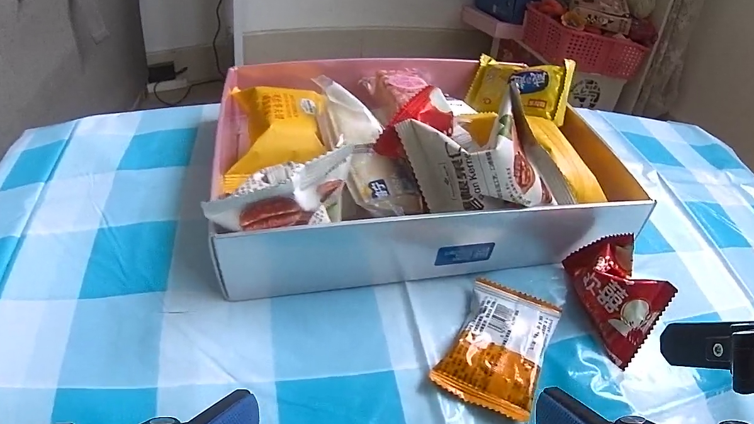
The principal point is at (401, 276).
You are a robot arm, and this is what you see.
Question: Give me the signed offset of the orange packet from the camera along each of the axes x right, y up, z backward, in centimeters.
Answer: (4.6, -3.3, -22.0)

